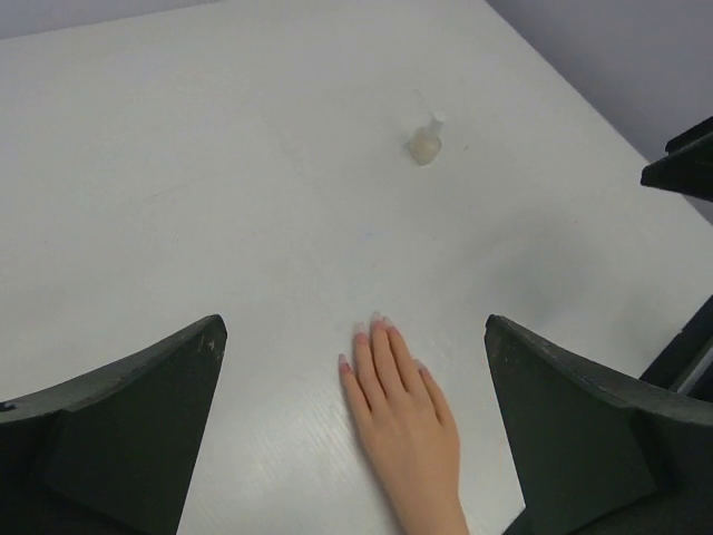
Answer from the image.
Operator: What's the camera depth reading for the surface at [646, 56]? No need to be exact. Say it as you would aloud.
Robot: Twenty-six inches
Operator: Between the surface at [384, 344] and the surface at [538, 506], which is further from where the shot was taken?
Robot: The surface at [384, 344]
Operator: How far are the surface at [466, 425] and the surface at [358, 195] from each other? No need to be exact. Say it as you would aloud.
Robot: Eleven inches
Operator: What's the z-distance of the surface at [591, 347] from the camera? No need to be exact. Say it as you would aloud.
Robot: Nineteen inches
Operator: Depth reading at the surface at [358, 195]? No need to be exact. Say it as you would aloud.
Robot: Twenty inches
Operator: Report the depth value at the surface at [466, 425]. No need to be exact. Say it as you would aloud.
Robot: Sixteen inches
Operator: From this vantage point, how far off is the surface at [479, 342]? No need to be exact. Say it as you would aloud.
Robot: Eighteen inches
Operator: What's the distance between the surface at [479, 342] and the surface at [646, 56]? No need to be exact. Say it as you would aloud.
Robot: Twenty-two inches
